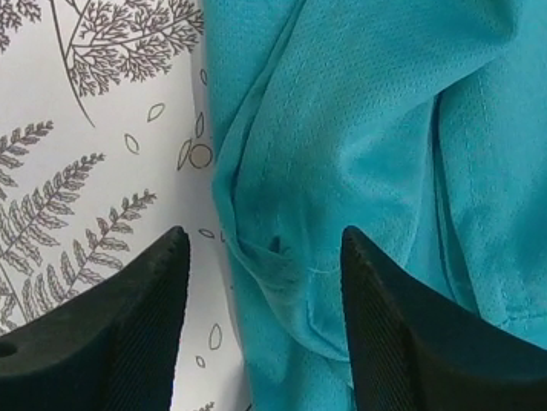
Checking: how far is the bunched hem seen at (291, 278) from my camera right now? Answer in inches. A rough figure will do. Roughly 6 inches.
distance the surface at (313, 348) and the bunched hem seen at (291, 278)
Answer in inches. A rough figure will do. Roughly 1 inch.
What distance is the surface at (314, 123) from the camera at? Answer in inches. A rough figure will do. Roughly 6 inches.
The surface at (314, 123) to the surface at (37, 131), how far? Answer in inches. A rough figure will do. Roughly 3 inches.
